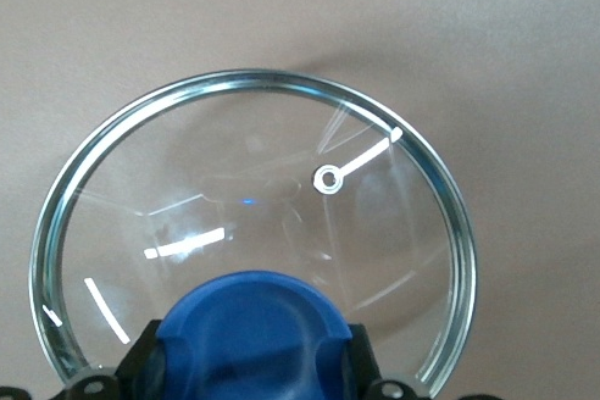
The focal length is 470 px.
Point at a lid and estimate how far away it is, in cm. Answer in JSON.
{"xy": [248, 170], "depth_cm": 27.2}
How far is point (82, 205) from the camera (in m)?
0.265
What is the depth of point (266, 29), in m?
0.269
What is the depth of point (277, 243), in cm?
28.2
